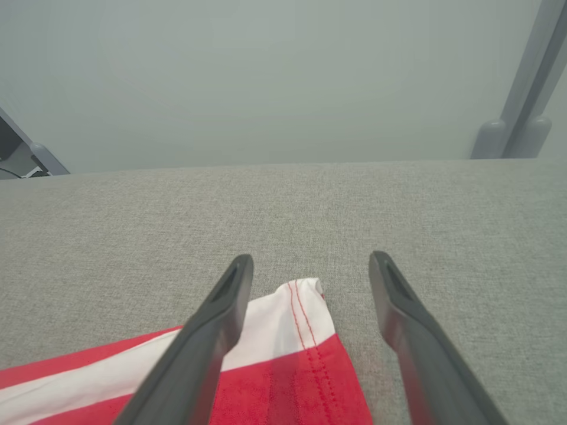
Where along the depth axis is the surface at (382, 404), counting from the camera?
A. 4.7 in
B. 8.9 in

A

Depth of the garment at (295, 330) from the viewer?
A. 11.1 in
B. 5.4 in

B

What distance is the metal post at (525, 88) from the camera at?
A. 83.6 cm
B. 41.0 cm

B

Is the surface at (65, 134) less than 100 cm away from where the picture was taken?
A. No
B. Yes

B

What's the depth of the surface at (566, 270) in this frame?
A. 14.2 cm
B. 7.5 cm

A

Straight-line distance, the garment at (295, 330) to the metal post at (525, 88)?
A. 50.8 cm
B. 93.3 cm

A

